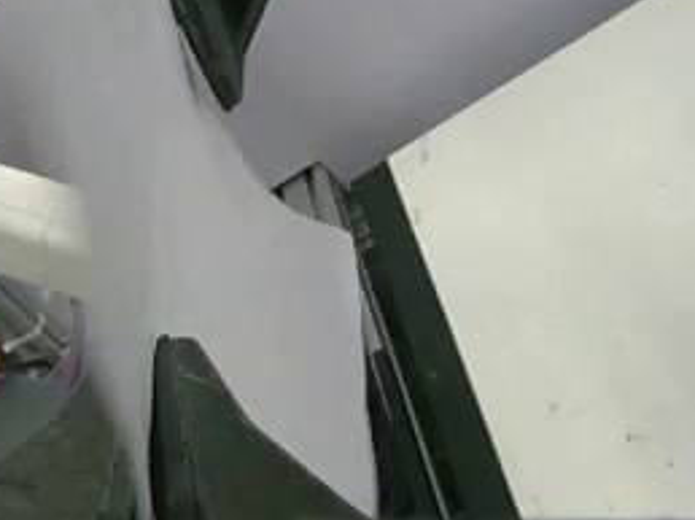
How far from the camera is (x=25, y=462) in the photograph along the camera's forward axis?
3.66 inches

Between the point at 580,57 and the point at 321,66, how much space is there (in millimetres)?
193

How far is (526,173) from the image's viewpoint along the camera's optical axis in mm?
750

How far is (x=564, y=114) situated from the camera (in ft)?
2.54

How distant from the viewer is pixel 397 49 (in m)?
0.85

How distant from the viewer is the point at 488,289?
2.252 feet

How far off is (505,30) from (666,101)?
0.17m

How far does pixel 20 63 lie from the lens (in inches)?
31.44

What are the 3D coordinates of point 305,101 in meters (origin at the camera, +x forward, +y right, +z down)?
(0.862, -0.035, -0.129)

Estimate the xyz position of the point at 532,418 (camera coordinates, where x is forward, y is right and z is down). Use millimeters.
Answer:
(593, 96, 84)

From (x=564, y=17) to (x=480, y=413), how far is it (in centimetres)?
37.5

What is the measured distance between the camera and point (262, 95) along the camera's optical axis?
0.85 m

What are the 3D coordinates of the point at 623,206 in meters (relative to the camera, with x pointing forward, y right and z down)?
(0.674, 0.163, -0.033)

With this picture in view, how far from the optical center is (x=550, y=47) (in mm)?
867

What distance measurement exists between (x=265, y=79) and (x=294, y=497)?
0.78 metres

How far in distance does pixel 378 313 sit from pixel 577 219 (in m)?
0.14

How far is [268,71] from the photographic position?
0.84 meters
